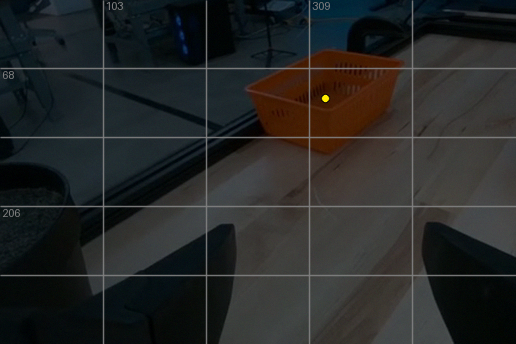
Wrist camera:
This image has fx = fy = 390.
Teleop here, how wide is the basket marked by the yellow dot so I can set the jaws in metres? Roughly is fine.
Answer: 0.17 m.
